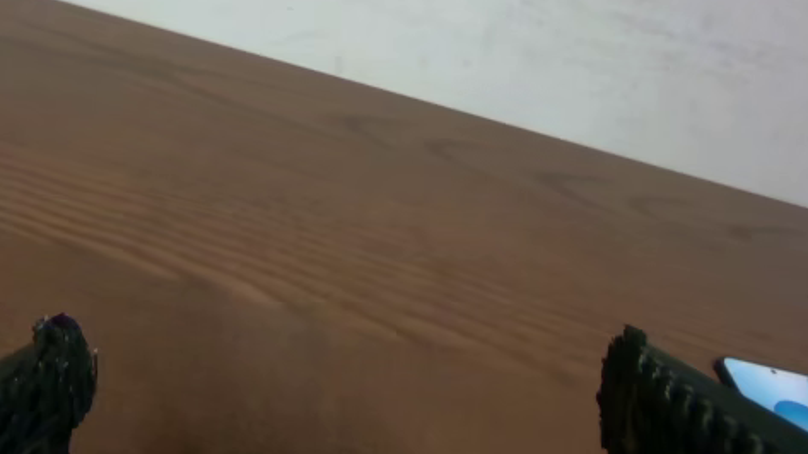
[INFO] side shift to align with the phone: right by 287 millimeters
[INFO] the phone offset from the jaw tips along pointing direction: 182 millimeters
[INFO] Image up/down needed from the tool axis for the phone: down
